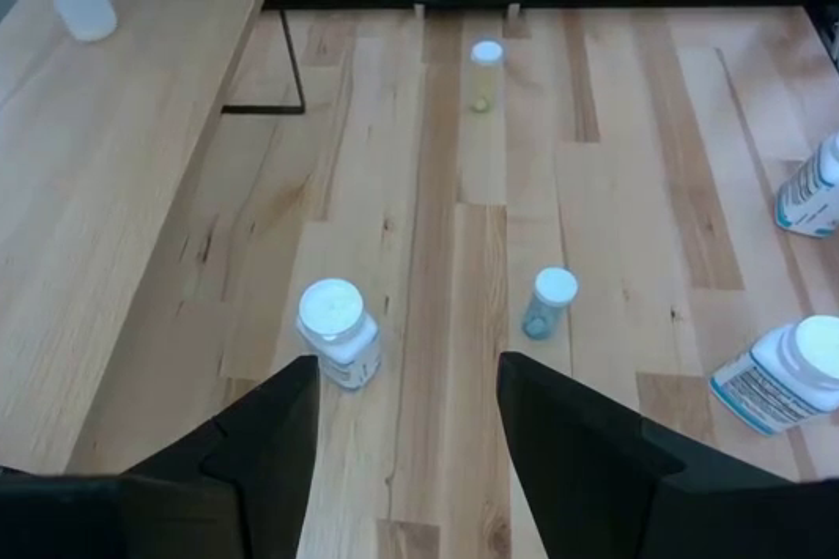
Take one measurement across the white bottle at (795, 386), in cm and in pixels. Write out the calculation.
Actual size ≈ 5.2 cm
Edges: (774, 331), (807, 418)
Size in the image = √((807 - 774)² + (418 - 331)²) = 93 px
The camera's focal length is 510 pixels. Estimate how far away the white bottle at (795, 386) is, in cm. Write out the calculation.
Distance from the camera = focal length · actual size / size in the image = 510 · 5.2 / 93 = 28.5 cm
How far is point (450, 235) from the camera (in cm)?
43.1
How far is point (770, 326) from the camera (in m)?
0.37
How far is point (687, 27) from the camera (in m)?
0.55
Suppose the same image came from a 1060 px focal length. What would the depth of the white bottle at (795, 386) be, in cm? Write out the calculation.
Distance from the camera = focal length · actual size / size in the image = 1060 · 5.2 / 93 = 59.3 cm
